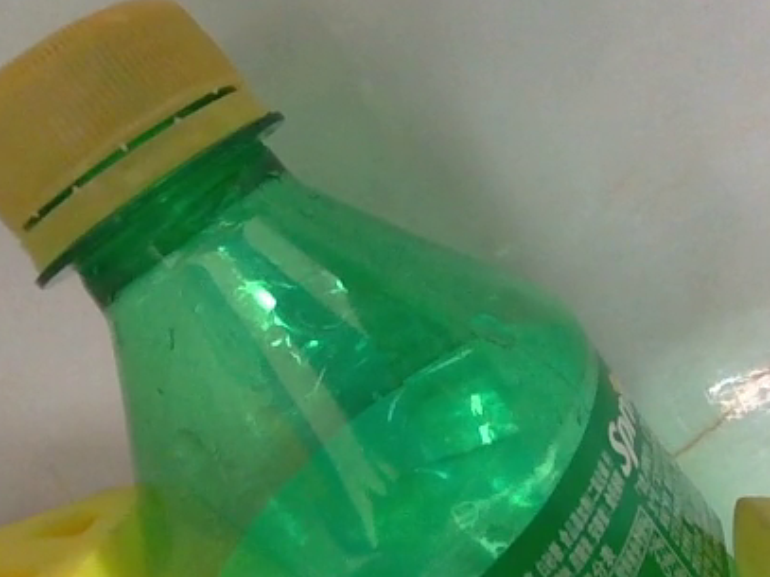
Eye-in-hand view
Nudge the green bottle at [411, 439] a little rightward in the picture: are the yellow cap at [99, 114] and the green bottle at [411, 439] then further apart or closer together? further apart
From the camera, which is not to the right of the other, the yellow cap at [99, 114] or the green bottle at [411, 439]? the yellow cap
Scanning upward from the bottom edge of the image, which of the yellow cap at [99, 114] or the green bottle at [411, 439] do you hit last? the yellow cap
